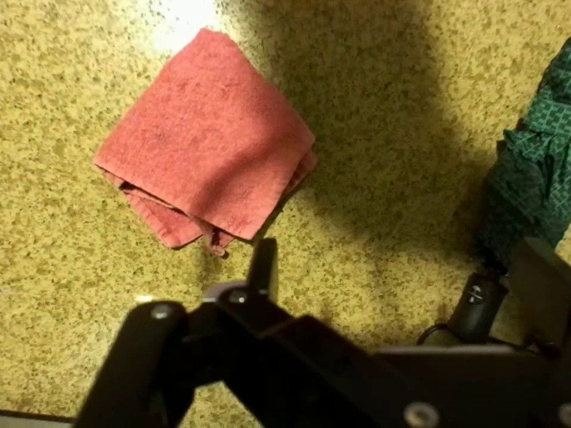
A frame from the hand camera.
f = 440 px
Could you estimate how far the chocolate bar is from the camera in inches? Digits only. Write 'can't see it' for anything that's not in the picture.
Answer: can't see it
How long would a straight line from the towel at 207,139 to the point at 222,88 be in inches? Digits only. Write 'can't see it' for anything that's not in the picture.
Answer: 1.6
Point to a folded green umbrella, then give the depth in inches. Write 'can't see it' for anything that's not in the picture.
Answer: 564,137, 13.2 in
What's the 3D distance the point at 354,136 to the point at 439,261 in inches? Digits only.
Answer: 5.7
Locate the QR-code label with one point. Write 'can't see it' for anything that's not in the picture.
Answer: can't see it
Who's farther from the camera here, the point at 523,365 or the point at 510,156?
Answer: point at 510,156
